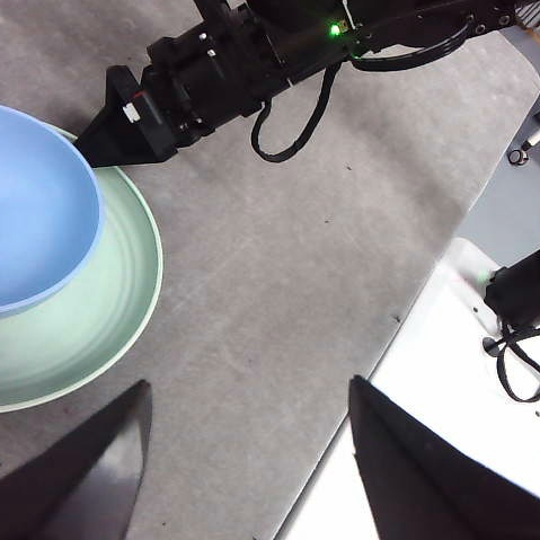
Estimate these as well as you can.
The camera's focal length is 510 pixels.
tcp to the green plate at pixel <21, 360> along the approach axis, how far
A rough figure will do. Approximately 0.15m
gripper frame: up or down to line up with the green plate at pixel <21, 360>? Down
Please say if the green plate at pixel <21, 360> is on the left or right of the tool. Left
